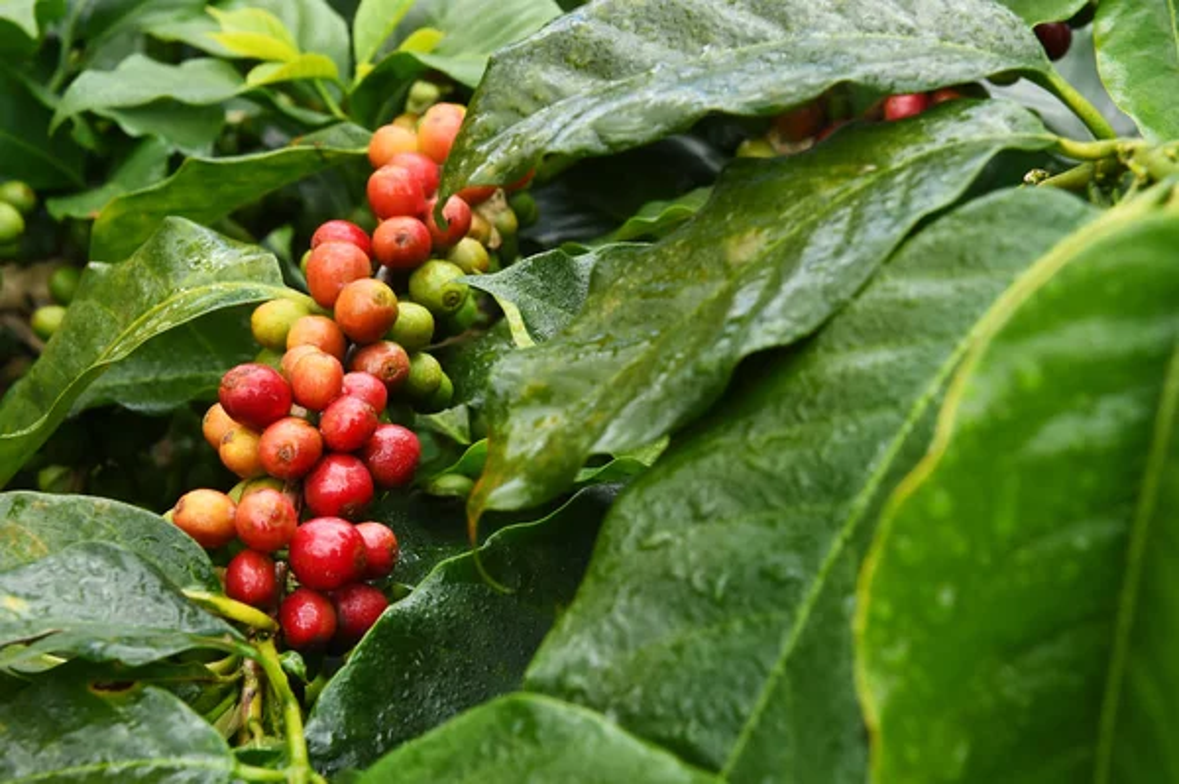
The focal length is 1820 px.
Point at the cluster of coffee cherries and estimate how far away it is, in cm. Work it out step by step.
Pixel: (342, 395)
Endpoints: (264, 608), (449, 105)
Apparent span = sqrt((449 - 264)^2 + (608 - 105)^2) = 536 px
True span ≈ 11.6 cm
Distance from the camera = focal length * true span / apparent span = 1820 * 11.6 / 536 = 39.4 cm
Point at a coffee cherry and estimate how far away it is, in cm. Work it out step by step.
Pixel: (327, 553)
Endpoints: (291, 557), (364, 551)
Apparent span = sqrt((364 - 291)^2 + (557 - 551)^2) = 73 px
True span ≈ 1.5 cm
Distance from the camera = focal length * true span / apparent span = 1820 * 1.5 / 73 = 37.4 cm
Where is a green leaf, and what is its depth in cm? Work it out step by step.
Pixel: (728, 291)
Endpoints: (472, 496), (1007, 103)
Apparent span = sqrt((1007 - 472)^2 + (496 - 103)^2) = 664 px
True span ≈ 11.6 cm
Distance from the camera = focal length * true span / apparent span = 1820 * 11.6 / 664 = 31.8 cm
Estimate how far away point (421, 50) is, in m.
0.501
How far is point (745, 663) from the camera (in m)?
0.291
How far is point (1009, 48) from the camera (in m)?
0.355
